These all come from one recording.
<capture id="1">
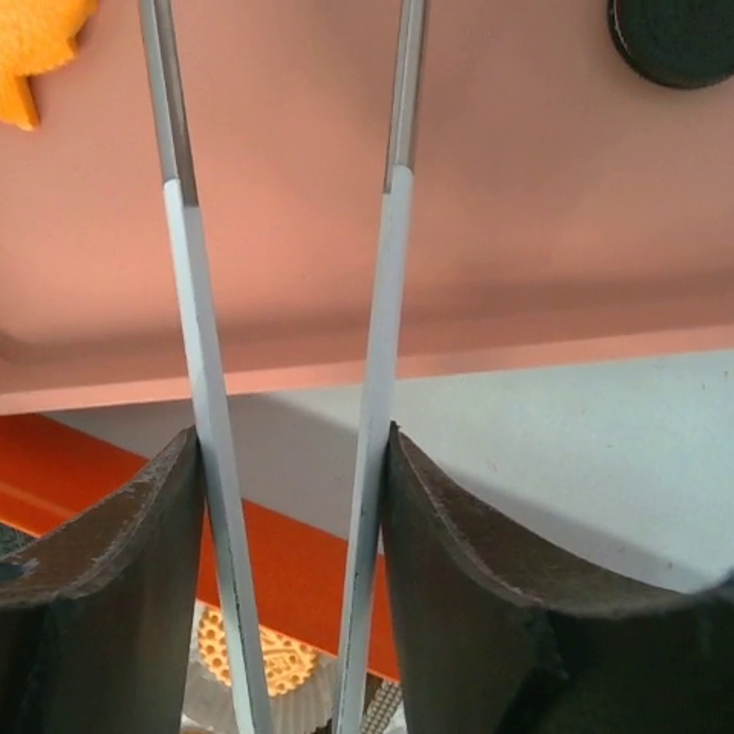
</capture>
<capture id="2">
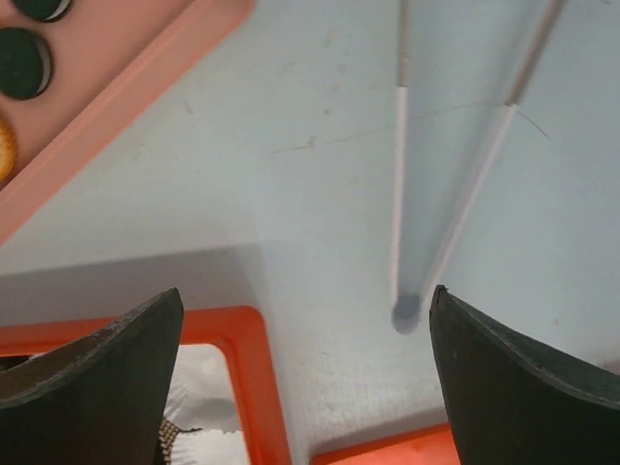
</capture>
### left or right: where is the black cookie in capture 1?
Right

